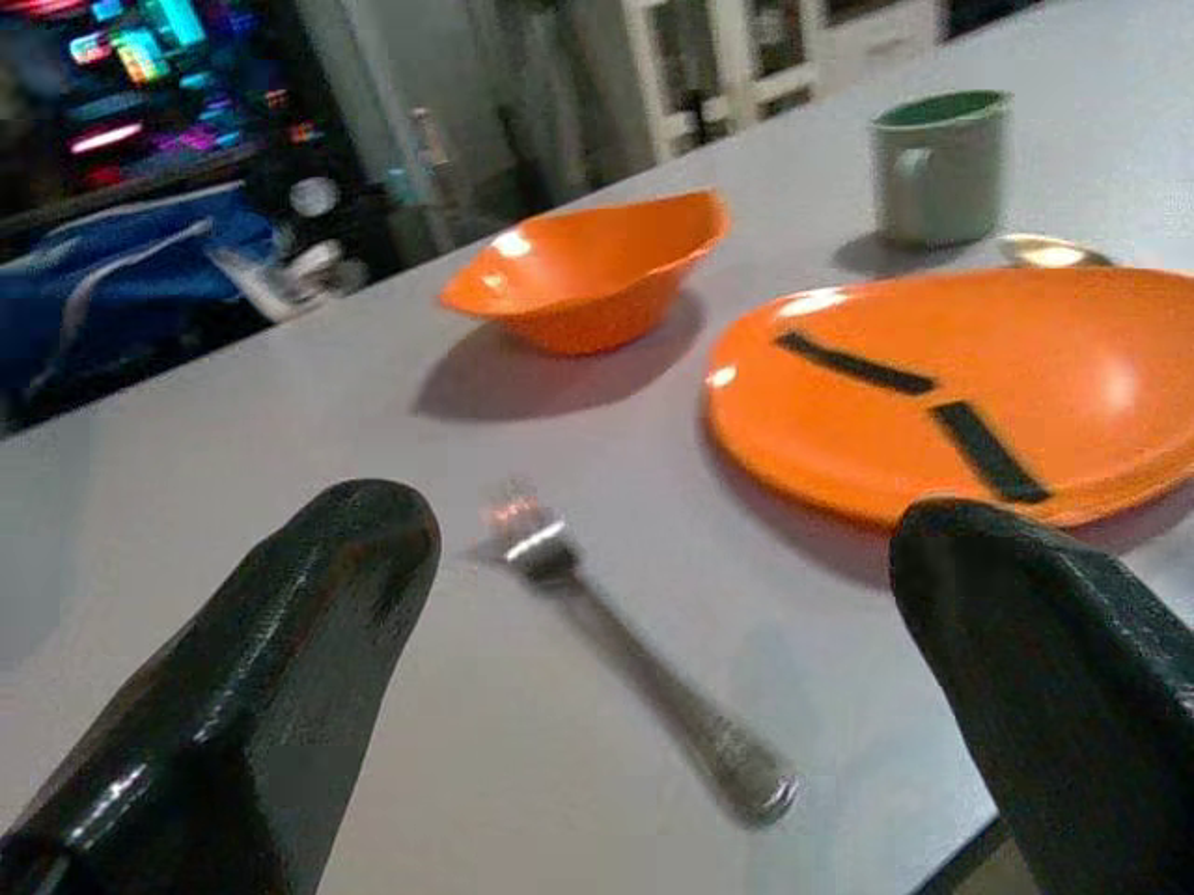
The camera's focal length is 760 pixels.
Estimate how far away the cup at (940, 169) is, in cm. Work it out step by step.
Actual size: about 7.6 cm
Edges: (875, 169), (1002, 169)
Apparent size = 1002 - 875 = 127 px
Distance from the camera = focal length * actual size / apparent size = 760 * 7.6 / 127 = 45.5 cm
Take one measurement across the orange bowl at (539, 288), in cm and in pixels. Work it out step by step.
Actual size: about 15.4 cm
Edges: (443, 303), (692, 265)
Apparent size = sqrt((692 - 443)^2 + (303 - 265)^2) = 252 px
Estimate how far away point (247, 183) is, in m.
0.954
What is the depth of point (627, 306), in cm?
43.9
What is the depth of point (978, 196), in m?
0.472
